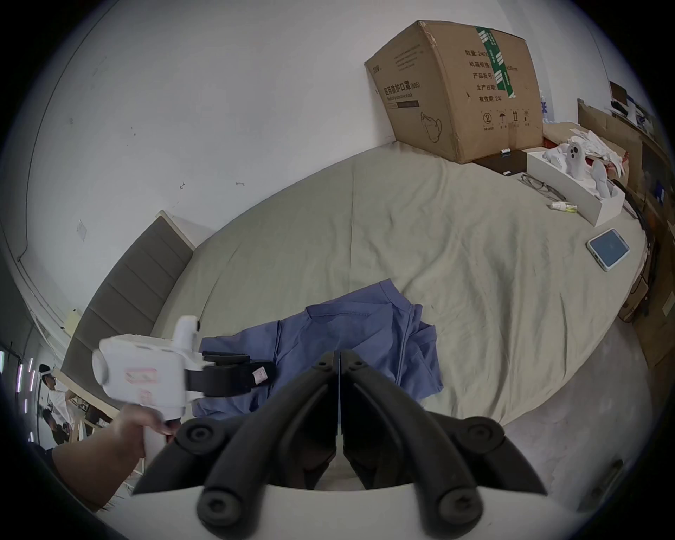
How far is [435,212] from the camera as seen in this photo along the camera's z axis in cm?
40.0

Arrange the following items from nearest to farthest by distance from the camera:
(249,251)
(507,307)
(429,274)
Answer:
(507,307), (429,274), (249,251)

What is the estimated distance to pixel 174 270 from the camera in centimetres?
95.1

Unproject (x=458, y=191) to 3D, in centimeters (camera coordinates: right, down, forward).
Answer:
(30.5, -19.9, 41.8)

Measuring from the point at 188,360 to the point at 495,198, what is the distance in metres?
0.62

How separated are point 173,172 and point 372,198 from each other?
121.2 cm

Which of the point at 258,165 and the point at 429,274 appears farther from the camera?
the point at 258,165

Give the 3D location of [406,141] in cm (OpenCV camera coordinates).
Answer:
(35.1, -65.1, 83.9)

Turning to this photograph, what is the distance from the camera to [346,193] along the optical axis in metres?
0.64

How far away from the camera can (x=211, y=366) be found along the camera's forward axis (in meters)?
0.17

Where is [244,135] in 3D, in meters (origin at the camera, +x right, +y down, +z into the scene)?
(-0.501, -0.723, 0.839)

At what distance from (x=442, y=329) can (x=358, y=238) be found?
270 millimetres

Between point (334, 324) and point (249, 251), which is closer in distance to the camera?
point (334, 324)

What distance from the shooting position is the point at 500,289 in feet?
0.76

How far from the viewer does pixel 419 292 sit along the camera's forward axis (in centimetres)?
29.1

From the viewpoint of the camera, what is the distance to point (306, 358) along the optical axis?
0.28 metres

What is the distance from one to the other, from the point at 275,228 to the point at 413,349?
2.018ft

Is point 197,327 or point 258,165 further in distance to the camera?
point 258,165

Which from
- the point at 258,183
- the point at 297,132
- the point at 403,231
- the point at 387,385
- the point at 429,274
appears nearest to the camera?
the point at 387,385

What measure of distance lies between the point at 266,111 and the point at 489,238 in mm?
1111

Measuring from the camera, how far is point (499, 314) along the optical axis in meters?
0.21

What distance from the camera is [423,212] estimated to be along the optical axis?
0.41 m

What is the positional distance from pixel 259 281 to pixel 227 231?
696 mm
